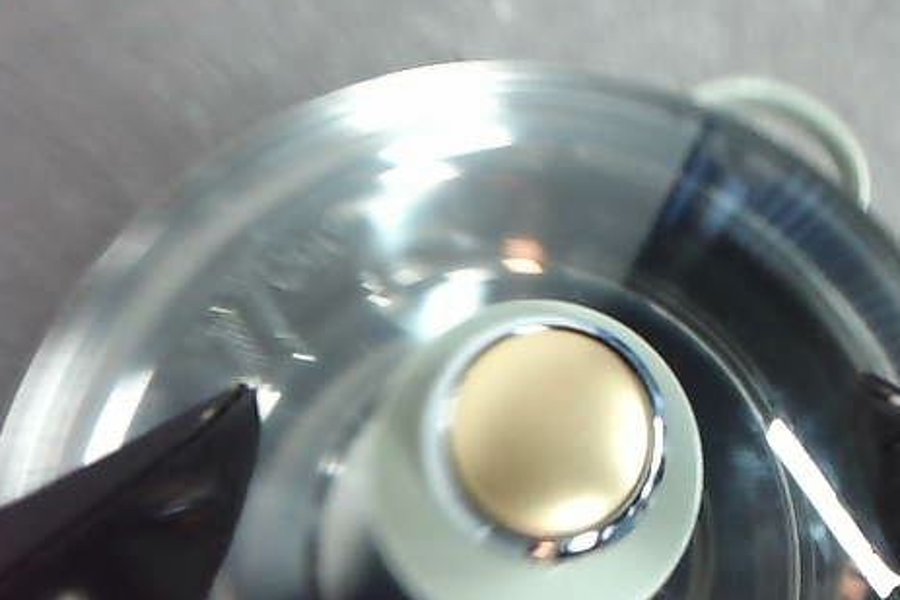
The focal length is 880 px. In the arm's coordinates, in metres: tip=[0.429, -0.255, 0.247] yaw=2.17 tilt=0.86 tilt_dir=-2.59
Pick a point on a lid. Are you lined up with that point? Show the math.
Lid: pixel (549, 317)
Going straight down, the gripper lands at: (545, 467)
Offset right in the image ≈ 0.001 m
Offset up in the image ≈ 0.031 m
Image right, in the arm's axes = (cos(yaw), sin(yaw)) = (cos(2.17), sin(2.17)) = (-0.564, 0.826)
Image up, in the arm's axes = (-sin(yaw), cos(yaw)) = (-0.826, -0.564)
Move = offset right * image right + offset up * image up = 0.001 * (-0.564, 0.826) + 0.031 * (-0.826, -0.564) = (-0.026, -0.017) m
New position = tip + move = (0.429, -0.255) + (-0.026, -0.017) = (0.403, -0.272) m
Length of the move = sqrt((-0.026)^2 + (-0.017)^2) = 0.031 m
Lined up (within 0.02 m)? 0.031 >= 0.02, so no
